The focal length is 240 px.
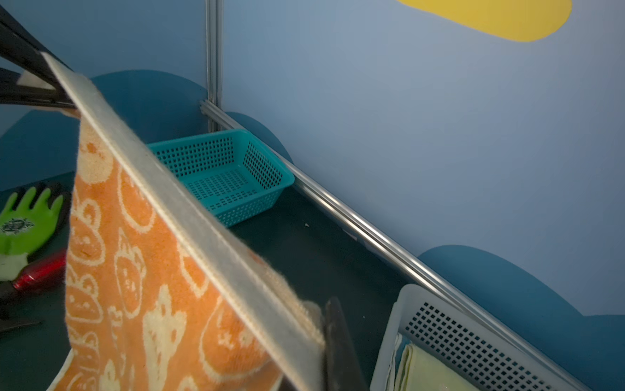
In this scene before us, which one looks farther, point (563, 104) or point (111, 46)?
point (111, 46)

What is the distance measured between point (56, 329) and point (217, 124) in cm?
61.2

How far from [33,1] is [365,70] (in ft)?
2.138

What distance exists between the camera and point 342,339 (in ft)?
0.240

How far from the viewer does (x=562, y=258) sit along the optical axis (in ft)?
1.336

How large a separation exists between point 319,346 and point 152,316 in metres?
0.138

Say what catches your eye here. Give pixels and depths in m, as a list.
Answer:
- teal basket (223, 179): 0.688 m

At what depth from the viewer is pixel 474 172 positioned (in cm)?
43.4

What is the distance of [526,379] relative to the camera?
1.388 ft

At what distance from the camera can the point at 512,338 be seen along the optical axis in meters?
0.456

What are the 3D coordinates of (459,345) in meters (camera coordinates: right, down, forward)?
(0.272, 0.258, 0.457)

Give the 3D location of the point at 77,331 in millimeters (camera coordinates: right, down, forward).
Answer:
(-220, 118, 225)

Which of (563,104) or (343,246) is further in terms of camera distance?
(343,246)

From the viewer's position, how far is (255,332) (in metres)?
0.072

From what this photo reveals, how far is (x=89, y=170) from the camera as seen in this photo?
0.531 feet

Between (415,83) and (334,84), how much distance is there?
176 mm

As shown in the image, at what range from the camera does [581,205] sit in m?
0.368

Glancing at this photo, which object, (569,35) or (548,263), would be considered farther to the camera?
(548,263)
